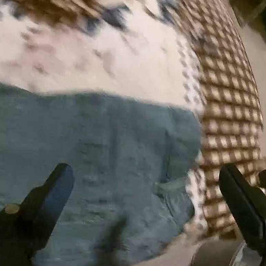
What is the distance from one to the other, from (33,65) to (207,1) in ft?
1.531

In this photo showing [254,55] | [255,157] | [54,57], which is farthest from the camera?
[254,55]

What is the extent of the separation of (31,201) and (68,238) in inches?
6.79

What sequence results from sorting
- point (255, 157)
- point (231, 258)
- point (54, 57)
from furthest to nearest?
1. point (255, 157)
2. point (54, 57)
3. point (231, 258)

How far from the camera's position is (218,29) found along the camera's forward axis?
1.416 ft

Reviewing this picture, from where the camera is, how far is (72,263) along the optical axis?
0.708 feet

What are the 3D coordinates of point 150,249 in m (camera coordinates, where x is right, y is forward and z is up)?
(0.022, 0.264, -0.164)

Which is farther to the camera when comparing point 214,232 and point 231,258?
point 214,232

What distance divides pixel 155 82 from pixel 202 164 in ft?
0.494

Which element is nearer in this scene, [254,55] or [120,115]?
[120,115]

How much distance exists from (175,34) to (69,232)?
1.238ft

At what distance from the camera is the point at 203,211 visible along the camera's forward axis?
0.998ft

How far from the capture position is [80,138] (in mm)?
252

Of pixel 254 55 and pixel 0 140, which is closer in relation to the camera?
pixel 0 140

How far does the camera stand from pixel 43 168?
0.231 meters

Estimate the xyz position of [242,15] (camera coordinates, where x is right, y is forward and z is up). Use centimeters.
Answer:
(99.0, 151.0, 104.2)

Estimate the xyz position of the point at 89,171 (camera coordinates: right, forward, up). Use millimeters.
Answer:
(-54, 255, -48)

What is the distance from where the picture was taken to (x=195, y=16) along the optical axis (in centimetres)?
41.5

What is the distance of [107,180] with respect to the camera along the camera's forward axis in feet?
0.862

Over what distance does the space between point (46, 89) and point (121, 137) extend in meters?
0.122

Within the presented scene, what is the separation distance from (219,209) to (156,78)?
24.1 centimetres

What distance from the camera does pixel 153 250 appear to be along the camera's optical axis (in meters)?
0.265

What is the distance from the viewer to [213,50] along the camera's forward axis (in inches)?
15.68
